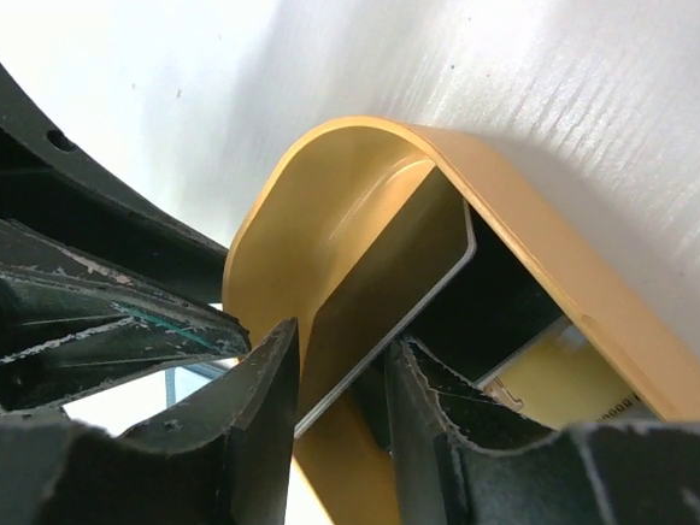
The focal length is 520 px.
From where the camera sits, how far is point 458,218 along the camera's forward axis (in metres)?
0.14

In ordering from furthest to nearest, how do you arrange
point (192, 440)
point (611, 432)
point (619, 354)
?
1. point (619, 354)
2. point (192, 440)
3. point (611, 432)

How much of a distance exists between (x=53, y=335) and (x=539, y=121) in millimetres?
153

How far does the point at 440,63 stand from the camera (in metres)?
0.16

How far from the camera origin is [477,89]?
152 millimetres

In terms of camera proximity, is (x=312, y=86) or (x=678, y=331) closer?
(x=678, y=331)

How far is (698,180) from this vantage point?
121mm

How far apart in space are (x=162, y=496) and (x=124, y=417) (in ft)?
1.04

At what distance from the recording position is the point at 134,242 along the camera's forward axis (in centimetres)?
17.2

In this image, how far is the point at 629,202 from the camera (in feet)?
0.43

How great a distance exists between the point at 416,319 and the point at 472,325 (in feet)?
0.05

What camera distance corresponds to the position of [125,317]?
0.15 metres

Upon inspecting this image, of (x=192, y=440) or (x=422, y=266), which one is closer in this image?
(x=192, y=440)

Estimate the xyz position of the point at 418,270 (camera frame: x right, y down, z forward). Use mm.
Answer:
(19, 2, 145)

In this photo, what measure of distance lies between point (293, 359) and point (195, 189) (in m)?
0.14

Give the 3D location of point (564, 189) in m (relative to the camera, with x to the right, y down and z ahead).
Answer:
(0.057, -0.019, 0.140)

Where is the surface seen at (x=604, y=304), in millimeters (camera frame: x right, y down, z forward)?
(55, 9, 113)

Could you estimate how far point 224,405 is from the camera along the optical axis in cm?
8.4

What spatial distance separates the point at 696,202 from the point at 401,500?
0.10 m

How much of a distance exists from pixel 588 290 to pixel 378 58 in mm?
103

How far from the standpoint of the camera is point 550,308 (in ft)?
0.43

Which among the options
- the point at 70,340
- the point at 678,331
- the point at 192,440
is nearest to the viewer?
the point at 192,440
